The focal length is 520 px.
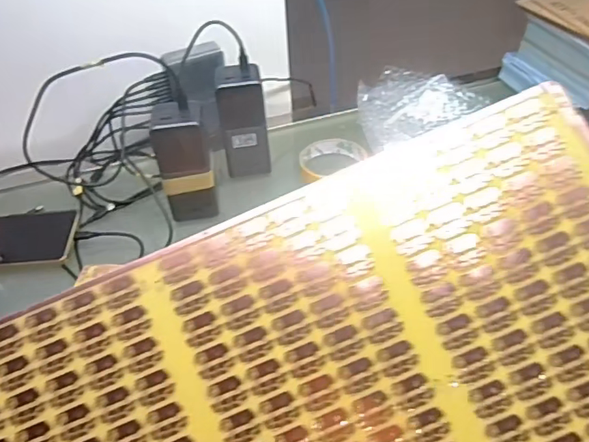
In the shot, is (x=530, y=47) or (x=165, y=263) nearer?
(x=165, y=263)

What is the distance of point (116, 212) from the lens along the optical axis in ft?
2.087

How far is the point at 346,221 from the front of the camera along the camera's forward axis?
0.266 metres

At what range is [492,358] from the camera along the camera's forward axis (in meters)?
0.251

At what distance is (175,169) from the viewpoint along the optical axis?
544 millimetres

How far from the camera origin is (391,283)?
26.1 centimetres

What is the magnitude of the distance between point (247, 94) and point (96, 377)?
0.380 m

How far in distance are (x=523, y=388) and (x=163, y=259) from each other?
7.42 inches

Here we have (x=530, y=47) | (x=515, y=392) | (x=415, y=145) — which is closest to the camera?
(x=515, y=392)

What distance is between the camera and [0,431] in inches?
10.01

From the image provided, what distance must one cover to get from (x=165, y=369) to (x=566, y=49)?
63.2 cm

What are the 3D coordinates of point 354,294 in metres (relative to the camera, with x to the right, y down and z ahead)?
(0.030, 0.037, 0.261)

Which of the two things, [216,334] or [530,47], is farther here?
[530,47]

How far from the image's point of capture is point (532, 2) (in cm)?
68.4

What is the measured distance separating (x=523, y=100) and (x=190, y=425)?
0.238m

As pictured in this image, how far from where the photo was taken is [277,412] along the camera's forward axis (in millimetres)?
253

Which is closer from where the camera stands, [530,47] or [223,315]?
[223,315]

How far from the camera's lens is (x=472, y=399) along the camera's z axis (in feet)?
0.814

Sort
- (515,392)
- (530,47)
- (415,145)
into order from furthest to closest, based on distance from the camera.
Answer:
1. (530,47)
2. (415,145)
3. (515,392)

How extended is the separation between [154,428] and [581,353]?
208 millimetres

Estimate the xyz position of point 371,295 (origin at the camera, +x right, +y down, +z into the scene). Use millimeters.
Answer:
(39, 37, 260)

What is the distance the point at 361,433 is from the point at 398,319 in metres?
0.057

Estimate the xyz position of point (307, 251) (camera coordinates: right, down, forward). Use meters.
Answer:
(0.007, 0.016, 0.266)
